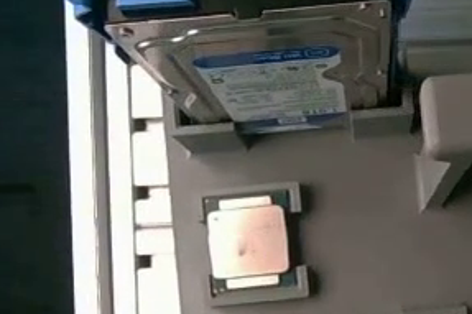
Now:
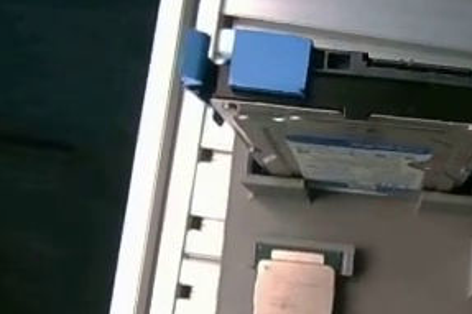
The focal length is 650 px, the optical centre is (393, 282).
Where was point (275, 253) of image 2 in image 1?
[223, 204]
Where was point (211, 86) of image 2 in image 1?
[101, 13]
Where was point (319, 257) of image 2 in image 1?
[266, 198]
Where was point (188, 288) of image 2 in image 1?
[146, 257]
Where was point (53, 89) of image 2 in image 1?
[3, 134]
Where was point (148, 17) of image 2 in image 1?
hidden
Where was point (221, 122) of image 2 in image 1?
[129, 61]
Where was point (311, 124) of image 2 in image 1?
[211, 38]
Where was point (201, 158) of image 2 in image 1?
[134, 129]
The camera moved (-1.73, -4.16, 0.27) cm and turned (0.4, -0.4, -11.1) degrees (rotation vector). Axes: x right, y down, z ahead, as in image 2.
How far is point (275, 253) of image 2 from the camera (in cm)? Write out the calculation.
Match in image 1: (223, 204)
Lens distortion: small
With the camera's turn undone = (223, 204) rotated by (-0.4, 0.4, 11.1) degrees = (246, 178)
Parallax in y = 178 - 253 = -75 px
Pixels from centre = 178 - 282 = -104 px
Depth = (focal length · move down - pixels from centre · move ahead) / parallax = (650 · (-4.16) - (-104) · 0.27) / (-75) = (-2704 - (-28.08)) / (-75) = -2675.92 / (-75) = 35.7 cm
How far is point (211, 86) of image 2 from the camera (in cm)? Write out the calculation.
Match in image 1: (101, 13)
Lens distortion: small
With the camera's turn undone = (101, 13) rotated by (-0.4, 0.4, 11.1) degrees = (164, -31)
Parallax in y = -31 - 86 = -117 px
Pixels from centre = -31 - 282 = -313 px
Depth = (focal length · move down - pixels from centre · move ahead) / parallax = (650 · (-4.16) - (-313) · 0.27) / (-117) = (-2704 - (-84.51)) / (-117) = -2619.49 / (-117) = 22.4 cm
